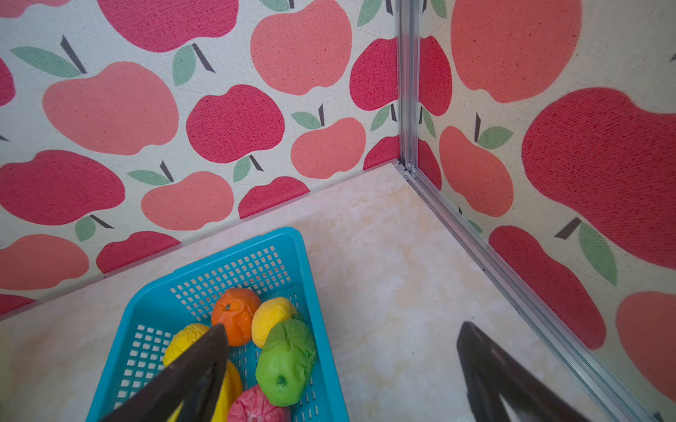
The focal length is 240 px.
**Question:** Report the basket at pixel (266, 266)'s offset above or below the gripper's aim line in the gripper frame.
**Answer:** down 17.8 cm

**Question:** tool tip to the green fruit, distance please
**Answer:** approx. 19.5 cm

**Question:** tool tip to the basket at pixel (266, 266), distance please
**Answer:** approx. 32.4 cm

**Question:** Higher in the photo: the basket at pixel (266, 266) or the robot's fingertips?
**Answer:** the basket at pixel (266, 266)

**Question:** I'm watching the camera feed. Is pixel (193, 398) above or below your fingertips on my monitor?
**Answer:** below

